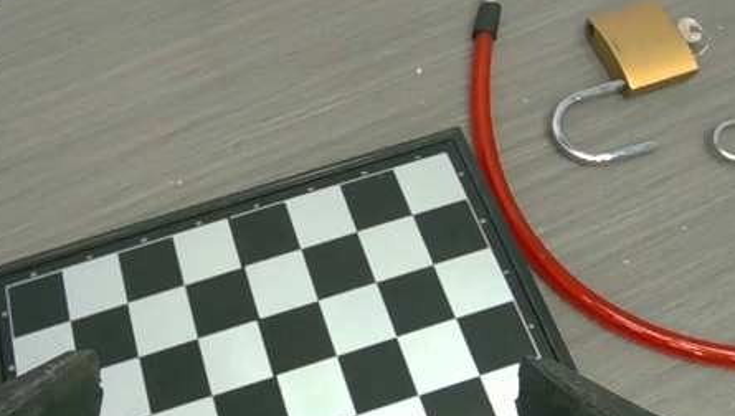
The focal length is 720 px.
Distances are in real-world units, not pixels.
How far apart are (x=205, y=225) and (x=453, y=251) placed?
152 millimetres

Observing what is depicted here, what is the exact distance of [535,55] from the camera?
20.74 inches

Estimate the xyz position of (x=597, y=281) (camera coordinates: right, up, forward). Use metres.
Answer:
(0.138, -0.045, 0.439)

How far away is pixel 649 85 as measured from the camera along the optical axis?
498 millimetres

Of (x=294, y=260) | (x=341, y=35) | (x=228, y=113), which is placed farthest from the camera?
(x=341, y=35)

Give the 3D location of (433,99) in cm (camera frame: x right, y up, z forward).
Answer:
(4.5, 7.4, 50.9)

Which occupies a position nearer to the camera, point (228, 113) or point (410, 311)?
point (410, 311)

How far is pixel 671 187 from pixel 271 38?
0.295 m

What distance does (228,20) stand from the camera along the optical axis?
1.804 ft

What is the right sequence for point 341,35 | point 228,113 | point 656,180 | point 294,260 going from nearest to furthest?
point 294,260 → point 656,180 → point 228,113 → point 341,35

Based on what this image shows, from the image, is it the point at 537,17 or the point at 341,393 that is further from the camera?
the point at 537,17

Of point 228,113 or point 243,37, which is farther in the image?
point 243,37

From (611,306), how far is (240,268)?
0.219m

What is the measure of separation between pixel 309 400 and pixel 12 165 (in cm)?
27.6

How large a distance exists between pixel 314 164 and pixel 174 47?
15.2 cm

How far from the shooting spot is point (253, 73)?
52.3 centimetres

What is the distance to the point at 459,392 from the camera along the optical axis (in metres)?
0.384

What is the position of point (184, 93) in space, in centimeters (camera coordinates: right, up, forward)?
(-13.3, 8.2, 51.6)

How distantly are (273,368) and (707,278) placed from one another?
0.265 metres

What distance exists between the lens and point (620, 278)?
1.443 feet

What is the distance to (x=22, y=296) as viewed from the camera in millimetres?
417

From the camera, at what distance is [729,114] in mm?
499

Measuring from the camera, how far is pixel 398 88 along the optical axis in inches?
20.26
